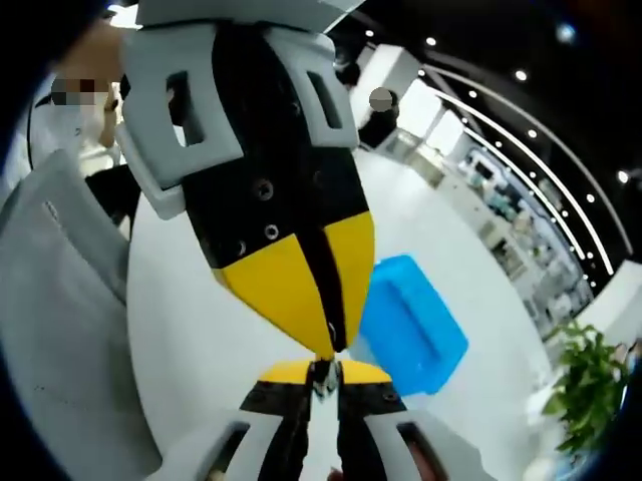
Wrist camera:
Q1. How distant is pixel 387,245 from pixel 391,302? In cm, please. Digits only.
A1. 13.5

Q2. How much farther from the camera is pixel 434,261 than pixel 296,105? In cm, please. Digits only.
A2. 37.7

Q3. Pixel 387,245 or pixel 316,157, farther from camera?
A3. pixel 387,245

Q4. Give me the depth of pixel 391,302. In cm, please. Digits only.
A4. 28.9

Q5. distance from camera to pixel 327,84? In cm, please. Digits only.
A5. 6.1

